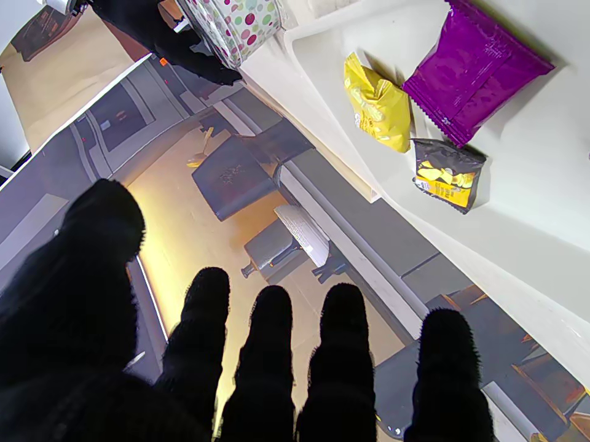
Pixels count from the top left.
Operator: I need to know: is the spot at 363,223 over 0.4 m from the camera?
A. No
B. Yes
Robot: B.
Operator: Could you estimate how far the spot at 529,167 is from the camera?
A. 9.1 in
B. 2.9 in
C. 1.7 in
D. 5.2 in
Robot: A.
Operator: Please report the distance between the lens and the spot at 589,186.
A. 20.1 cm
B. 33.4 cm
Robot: A.
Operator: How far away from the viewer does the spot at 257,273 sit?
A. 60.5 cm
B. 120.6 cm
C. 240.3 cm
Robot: A.
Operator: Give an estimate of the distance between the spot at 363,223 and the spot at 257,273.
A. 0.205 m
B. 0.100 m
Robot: A.
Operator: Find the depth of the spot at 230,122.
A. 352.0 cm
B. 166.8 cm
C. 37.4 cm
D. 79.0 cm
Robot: D.
